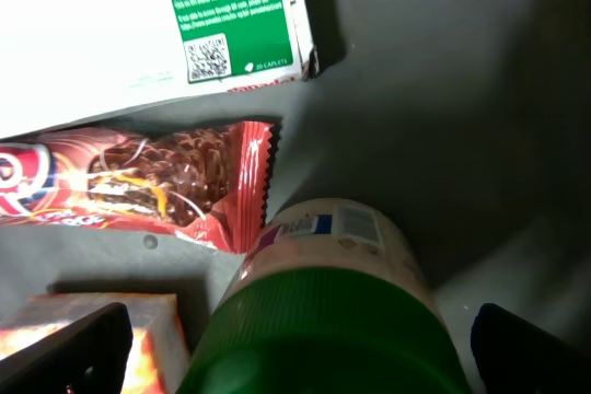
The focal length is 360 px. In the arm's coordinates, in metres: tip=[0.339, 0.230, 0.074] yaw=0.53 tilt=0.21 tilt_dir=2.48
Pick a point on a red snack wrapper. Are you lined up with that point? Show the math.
Red snack wrapper: at (113, 186)
Where the gripper would land: (307, 247)
Offset right in the image ≈ -0.069 m
Offset up in the image ≈ 0.028 m
Image right, in the arm's axes = (cos(yaw), sin(yaw)) = (cos(0.53), sin(0.53)) = (0.863, 0.506)
Image up, in the arm's axes = (-sin(yaw), cos(yaw)) = (-0.506, 0.863)
Move = offset right · image right + offset up · image up = -0.069 · (0.863, 0.506) + 0.028 · (-0.506, 0.863) = (-0.074, -0.011) m
Target = tip + move = (0.339, 0.230) + (-0.074, -0.011) = (0.265, 0.219) m
Length of the move = √((-0.074)² + (-0.011)²) = 0.075 m
Lined up (within 0.02 m)? 0.075 ≥ 0.02, so no
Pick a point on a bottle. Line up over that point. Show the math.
Bottle: at (331, 252)
Where the gripper would land: (307, 247)
Offset right in the image ≈ 0.008 m
Offset up in the image ≈ 0.022 m
Image right, in the arm's axes = (cos(yaw), sin(yaw)) = (cos(0.53), sin(0.53)) = (0.863, 0.506)
Image up, in the arm's axes = (-sin(yaw), cos(yaw)) = (-0.506, 0.863)
Move = offset right · image right + offset up · image up = 0.008 · (0.863, 0.506) + 0.022 · (-0.506, 0.863) = (-0.004, 0.023) m
Target = tip + move = (0.339, 0.230) + (-0.004, 0.023) = (0.335, 0.253) m
Length of the move = √((-0.004)² + 0.023²) = 0.023 m
Lined up already (within 0.02 m)? 0.023 ≥ 0.02, so no
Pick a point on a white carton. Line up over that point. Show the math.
White carton: at (113, 55)
Where the gripper would land: (307, 247)
Offset right in the image ≈ -0.062 m
Offset up in the image ≈ 0.071 m
Image right, in the arm's axes = (cos(yaw), sin(yaw)) = (cos(0.53), sin(0.53)) = (0.863, 0.506)
Image up, in the arm's axes = (-sin(yaw), cos(yaw)) = (-0.506, 0.863)
Move = offset right · image right + offset up · image up = -0.062 · (0.863, 0.506) + 0.071 · (-0.506, 0.863) = (-0.089, 0.030) m
Target = tip + move = (0.339, 0.230) + (-0.089, 0.030) = (0.250, 0.260) m
Length of the move = √((-0.089)² + 0.030²) = 0.094 m
Lined up already (within 0.02 m)? 0.094 ≥ 0.02, so no
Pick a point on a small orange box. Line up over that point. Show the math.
Small orange box: at (150, 319)
Where the gripper would land: (307, 247)
Offset right in the image ≈ -0.061 m
Offset up in the image ≈ -0.026 m
Image right, in the arm's axes = (cos(yaw), sin(yaw)) = (cos(0.53), sin(0.53)) = (0.863, 0.506)
Image up, in the arm's axes = (-sin(yaw), cos(yaw)) = (-0.506, 0.863)
Move = offset right · image right + offset up · image up = -0.061 · (0.863, 0.506) + (-0.026) · (-0.506, 0.863) = (-0.039, -0.053) m
Target = tip + move = (0.339, 0.230) + (-0.039, -0.053) = (0.300, 0.177) m
Length of the move = √((-0.039)² + (-0.053)²) = 0.066 m
Lined up already (within 0.02 m)? 0.066 ≥ 0.02, so no
